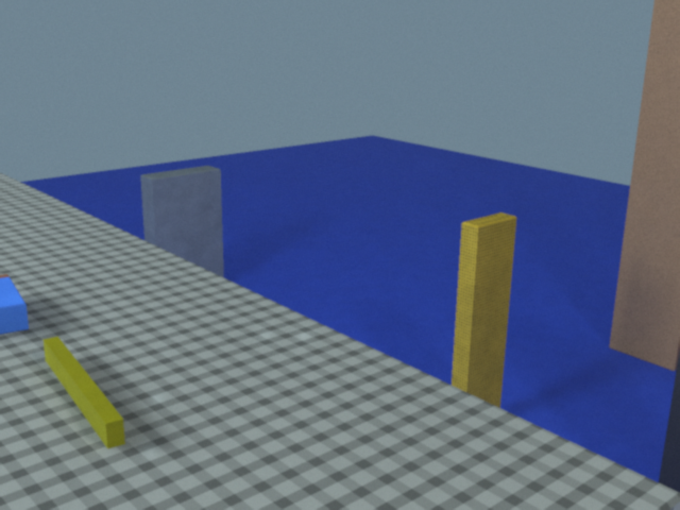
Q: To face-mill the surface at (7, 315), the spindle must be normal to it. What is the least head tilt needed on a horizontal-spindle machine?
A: around 0 deg
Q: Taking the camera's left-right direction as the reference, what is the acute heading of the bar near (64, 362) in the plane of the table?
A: around 57 deg
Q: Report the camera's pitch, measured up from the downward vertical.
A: around 72 deg
